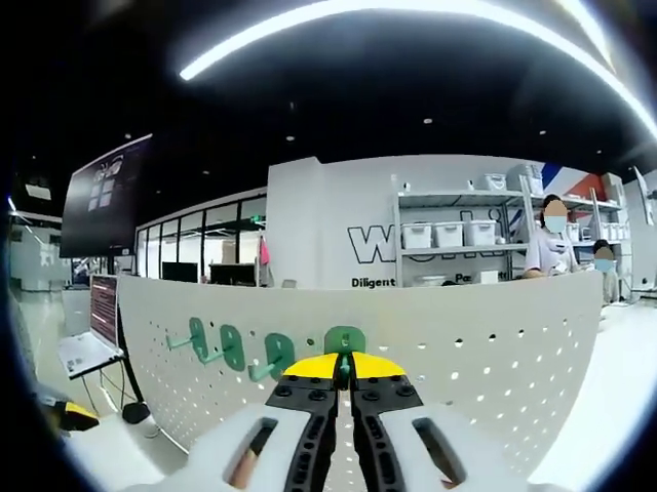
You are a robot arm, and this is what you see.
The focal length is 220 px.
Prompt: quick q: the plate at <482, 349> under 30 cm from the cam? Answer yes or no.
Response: yes

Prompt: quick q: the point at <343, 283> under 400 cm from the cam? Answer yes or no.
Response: yes

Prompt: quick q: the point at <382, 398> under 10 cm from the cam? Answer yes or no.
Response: yes

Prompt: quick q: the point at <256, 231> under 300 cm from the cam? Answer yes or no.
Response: no

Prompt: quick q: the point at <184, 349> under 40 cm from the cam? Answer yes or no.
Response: yes

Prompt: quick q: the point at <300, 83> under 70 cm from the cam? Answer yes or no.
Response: no

